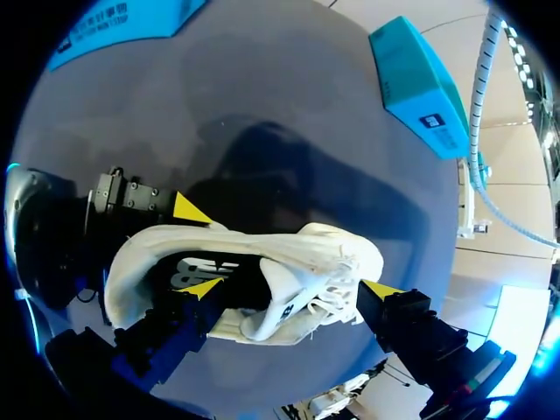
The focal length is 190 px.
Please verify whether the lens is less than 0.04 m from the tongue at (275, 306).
no
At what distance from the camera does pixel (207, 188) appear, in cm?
17.5 cm
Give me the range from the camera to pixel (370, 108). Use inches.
11.0 in
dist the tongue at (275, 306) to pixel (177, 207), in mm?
103 mm
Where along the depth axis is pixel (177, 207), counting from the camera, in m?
0.123 m
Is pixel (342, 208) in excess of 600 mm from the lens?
no
